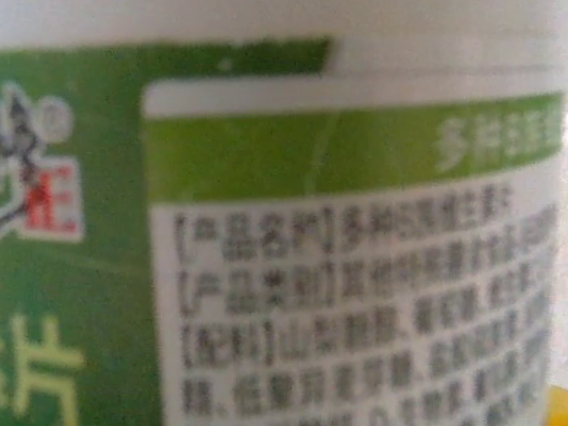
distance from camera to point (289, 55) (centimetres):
4.2
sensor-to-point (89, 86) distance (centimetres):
4.2
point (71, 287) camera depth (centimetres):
4.4
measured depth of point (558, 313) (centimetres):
18.0
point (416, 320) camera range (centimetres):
4.8
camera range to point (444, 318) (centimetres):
4.9
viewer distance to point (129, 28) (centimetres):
4.1
